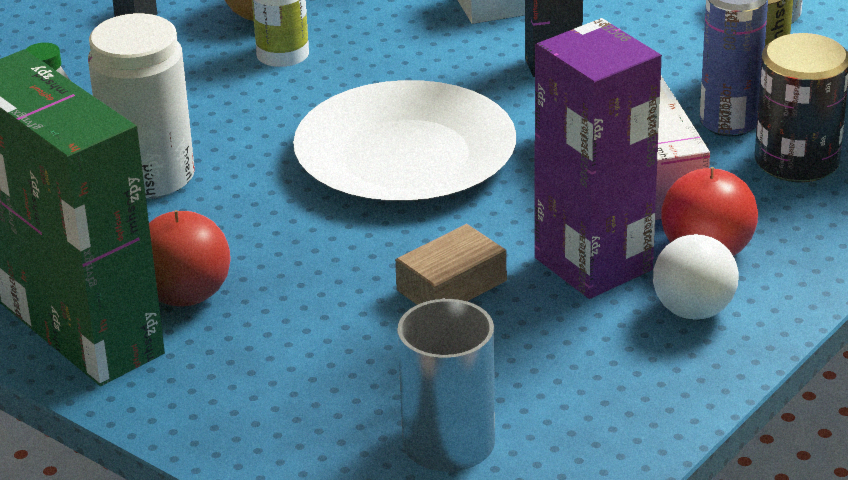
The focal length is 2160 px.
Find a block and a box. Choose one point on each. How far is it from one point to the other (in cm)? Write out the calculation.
Block: pixel (452, 267), depth ~ 171.6 cm
Box: pixel (75, 223), depth ~ 157.1 cm
Difference across the image ~ 27.8 cm
Depth difference = 171.6 - 157.1 = 14.5 cm
Distance = sqrt(difference across the image**2 + depth difference**2) = sqrt(27.8**2 + 14.5**2) = 31.4 cm
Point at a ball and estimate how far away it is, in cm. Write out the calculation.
Pixel: (695, 277)
Edges: (653, 277), (737, 277)
Apparent size = 737 - 653 = 84 px
Real size ~ 6.5 cm
Distance = focal length * real size / apparent size = 2160 * 6.5 / 84 = 167.1 cm
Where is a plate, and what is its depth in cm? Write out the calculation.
Pixel: (404, 140)
Edges: (294, 140), (515, 140)
Apparent size = 515 - 294 = 221 px
Real size ~ 19.5 cm
Distance = focal length * real size / apparent size = 2160 * 19.5 / 221 = 190.6 cm
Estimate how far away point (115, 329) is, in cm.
164.1
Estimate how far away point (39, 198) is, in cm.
160.3
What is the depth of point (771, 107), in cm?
183.0
